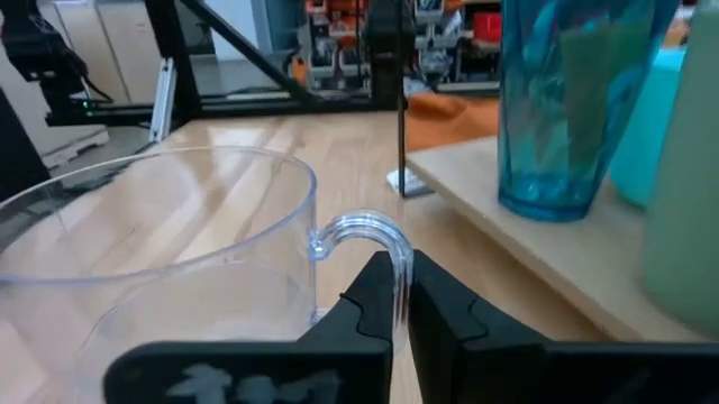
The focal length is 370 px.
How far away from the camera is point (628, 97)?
192 millimetres

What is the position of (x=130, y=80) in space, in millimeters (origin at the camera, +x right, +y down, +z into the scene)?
(-2171, -1179, 3397)

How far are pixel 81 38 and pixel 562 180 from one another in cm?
400.0

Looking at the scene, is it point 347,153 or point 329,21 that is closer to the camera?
point 347,153

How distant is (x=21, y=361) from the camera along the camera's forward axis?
0.723 feet

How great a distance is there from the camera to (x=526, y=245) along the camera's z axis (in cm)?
21.7

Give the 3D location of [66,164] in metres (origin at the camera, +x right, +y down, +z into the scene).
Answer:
(-2.260, -0.311, 2.762)

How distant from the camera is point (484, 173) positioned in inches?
11.88

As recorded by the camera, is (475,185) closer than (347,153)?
Yes

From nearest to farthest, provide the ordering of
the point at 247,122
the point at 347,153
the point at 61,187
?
the point at 61,187 → the point at 347,153 → the point at 247,122

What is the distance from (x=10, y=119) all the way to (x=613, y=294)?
294.6cm

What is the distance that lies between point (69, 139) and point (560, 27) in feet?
11.787

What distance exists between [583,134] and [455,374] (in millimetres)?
192

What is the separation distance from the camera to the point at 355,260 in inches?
11.31

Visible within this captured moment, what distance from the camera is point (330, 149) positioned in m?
0.496

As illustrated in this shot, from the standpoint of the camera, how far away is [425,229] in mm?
319

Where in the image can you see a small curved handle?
[362,233]

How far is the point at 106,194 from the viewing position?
0.136 meters
